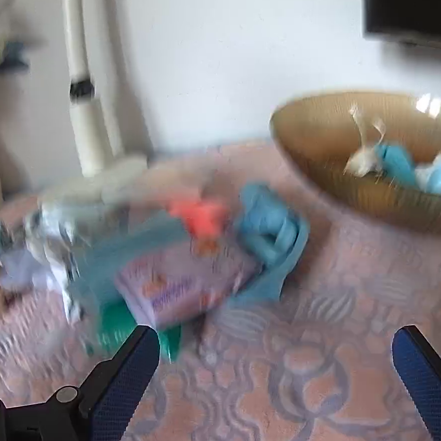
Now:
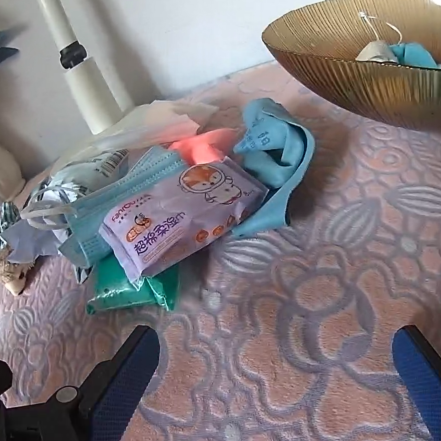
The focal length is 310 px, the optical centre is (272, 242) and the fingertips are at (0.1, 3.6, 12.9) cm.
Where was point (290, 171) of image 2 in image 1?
[282, 255]
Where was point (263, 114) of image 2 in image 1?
[261, 200]
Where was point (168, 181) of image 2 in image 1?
[179, 248]
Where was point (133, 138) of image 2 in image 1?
[137, 196]
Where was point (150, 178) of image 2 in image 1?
[158, 240]
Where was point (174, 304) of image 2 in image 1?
[176, 357]
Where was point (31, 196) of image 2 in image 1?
[24, 222]
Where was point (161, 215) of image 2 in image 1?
[175, 278]
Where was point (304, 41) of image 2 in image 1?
[299, 132]
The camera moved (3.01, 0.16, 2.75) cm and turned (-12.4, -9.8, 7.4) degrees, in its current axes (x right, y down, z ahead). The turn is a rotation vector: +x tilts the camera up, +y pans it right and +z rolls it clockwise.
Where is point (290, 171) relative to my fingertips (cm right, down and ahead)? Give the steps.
Match in image 1: (282, 255)
Lens distortion: small
Without the rotation = (282, 255) rotated by (12.4, 9.8, -7.4) degrees = (334, 182)
Parallax in x = 334 - 290 = 44 px
Pixels from centre = 334 - 272 = 62 px
Depth = (focal length · move right - pixels from centre · move ahead) / parallax = (310 · 3.01 - 62 · 2.75) / 44 = (933.1 - 170.5) / 44 = 762.6 / 44 = 17.3 cm
Right of the camera = (x - centre x) · depth / focal length = (290 - 272) · 17.3 / 310 = 1.0 cm
Down from the camera = (y - centre y) · depth / focal length = (171 - 242) · 17.3 / 310 = -4.0 cm
From the fingertips = (right, down, depth) - fingertips = (1.0, -4.0, 17.3) - (0.1, 3.6, 12.9) = (0.9, -7.6, 4.4) cm
Between the fingers? no
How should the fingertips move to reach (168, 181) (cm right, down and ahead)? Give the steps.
Match in image 1: (179, 248)
Lens distortion: small
Without the rotation = (179, 248) rotated by (12.4, 9.8, -7.4) degrees = (231, 190)
Parallax in x = 231 - 168 = 63 px
Pixels from centre = 231 - 272 = -41 px
Depth = (focal length · move right - pixels from centre · move ahead) / parallax = (310 · 3.01 - (-41) · 2.75) / 63 = (933.1 - (-112.75)) / 63 = 1045.85 / 63 = 16.6 cm
Right of the camera ≈ -5.9 cm
Down from the camera ≈ -3.5 cm
From the fingertips = (right, down, depth) - fingertips = (-5.9, -3.5, 16.6) - (0.1, 3.6, 12.9) = (-6.0, -7.1, 3.7) cm
Between the fingers? no
